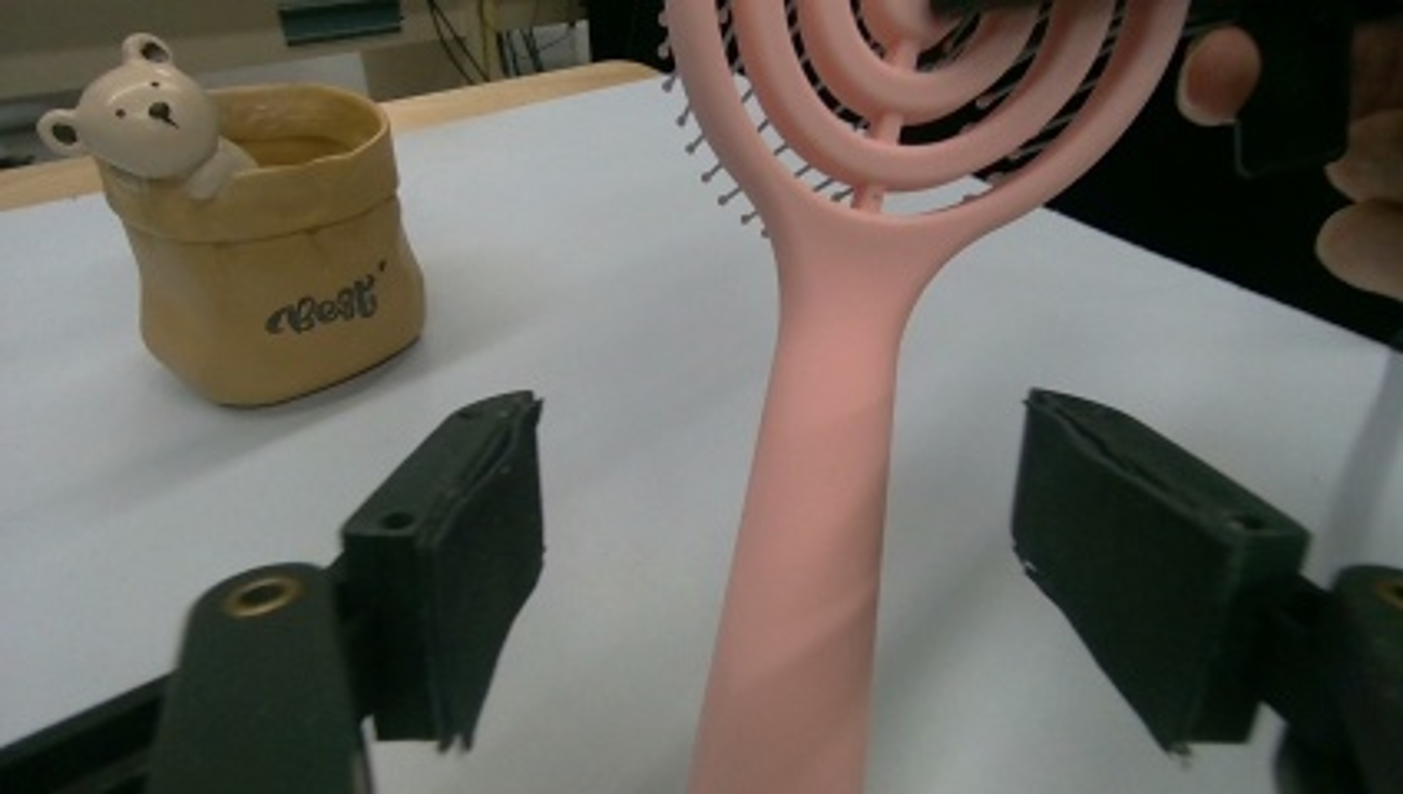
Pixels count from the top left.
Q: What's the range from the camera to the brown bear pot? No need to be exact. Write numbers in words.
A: Twenty-one centimetres.
